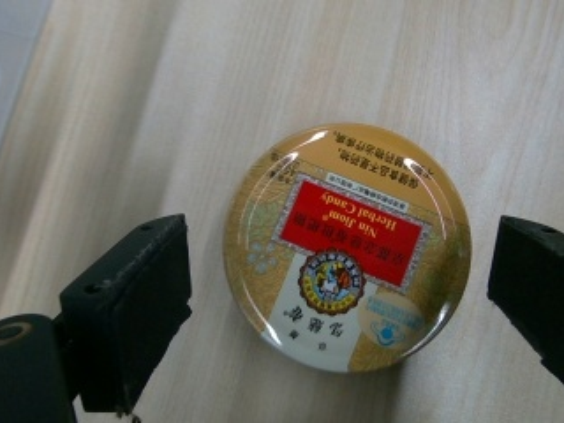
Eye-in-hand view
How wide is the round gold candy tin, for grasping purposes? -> approximately 0.070 meters
